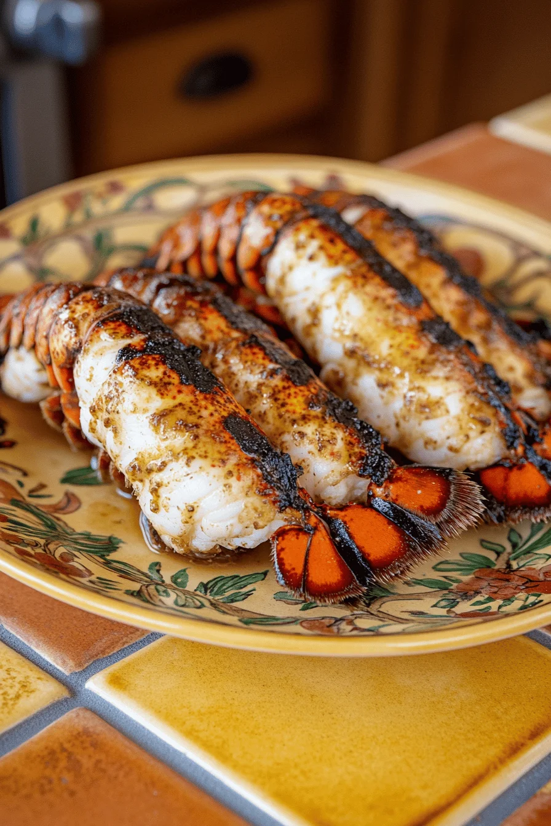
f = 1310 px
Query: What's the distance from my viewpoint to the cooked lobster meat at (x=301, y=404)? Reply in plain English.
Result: In camera coordinates, the cooked lobster meat at (x=301, y=404) has a depth of 42.1 cm.
